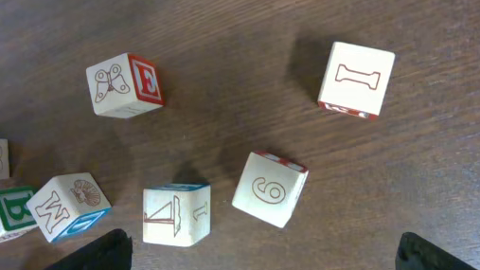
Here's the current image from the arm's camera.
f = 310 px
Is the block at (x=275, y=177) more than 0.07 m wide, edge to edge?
No.

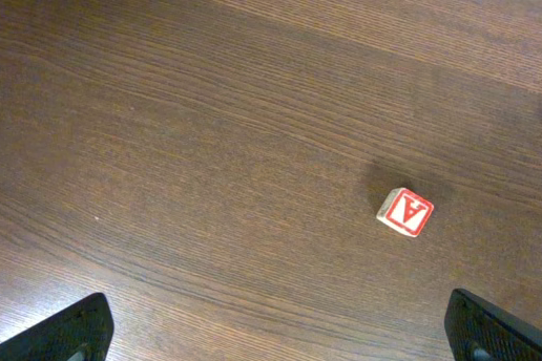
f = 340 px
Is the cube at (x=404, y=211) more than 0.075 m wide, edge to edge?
No.

